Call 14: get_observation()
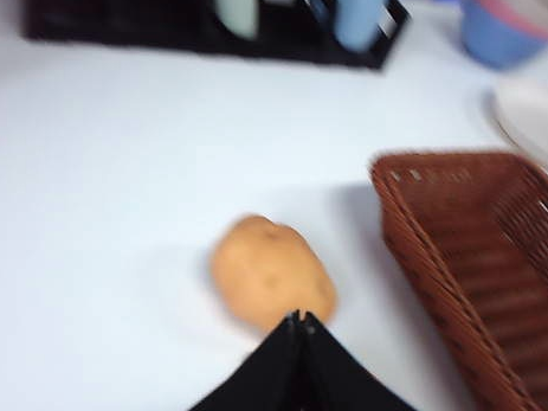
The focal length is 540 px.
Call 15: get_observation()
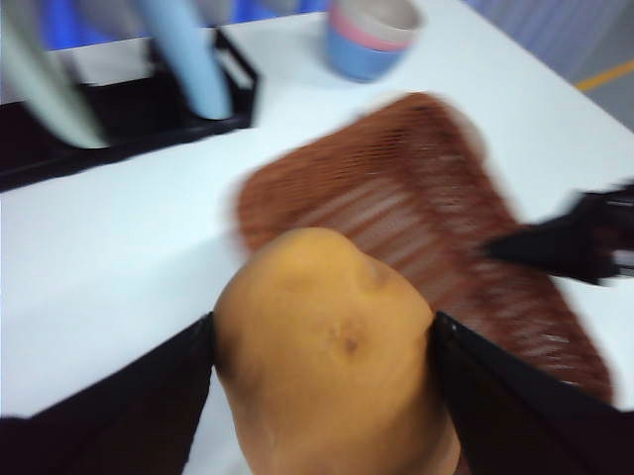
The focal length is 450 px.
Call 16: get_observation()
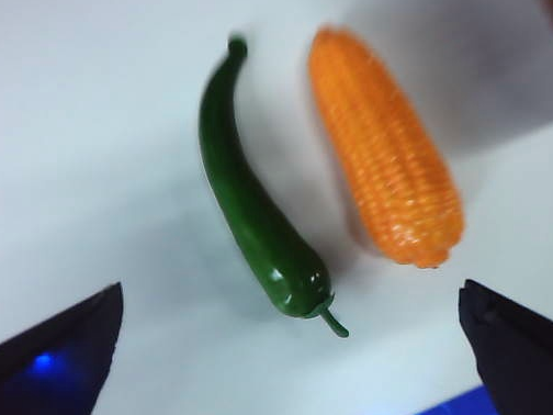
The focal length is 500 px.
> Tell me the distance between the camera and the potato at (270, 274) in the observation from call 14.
0.324 meters.
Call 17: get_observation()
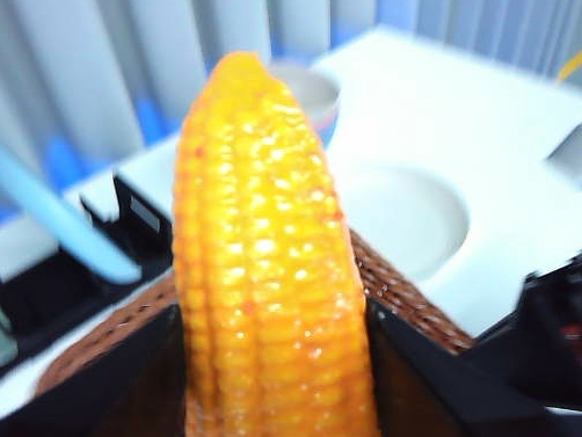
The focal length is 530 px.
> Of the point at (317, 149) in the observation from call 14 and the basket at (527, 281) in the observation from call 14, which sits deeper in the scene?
The point at (317, 149) in the observation from call 14.
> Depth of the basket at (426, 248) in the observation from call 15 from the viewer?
0.425 meters.
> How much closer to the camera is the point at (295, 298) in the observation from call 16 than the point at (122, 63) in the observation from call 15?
0.395 meters.
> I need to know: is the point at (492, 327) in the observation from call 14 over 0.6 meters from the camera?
Nope.
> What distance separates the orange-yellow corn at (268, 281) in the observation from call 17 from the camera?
0.110 meters.
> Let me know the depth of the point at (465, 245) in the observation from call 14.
0.457 meters.
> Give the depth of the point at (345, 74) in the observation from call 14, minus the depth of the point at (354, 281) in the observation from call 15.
0.521 meters.
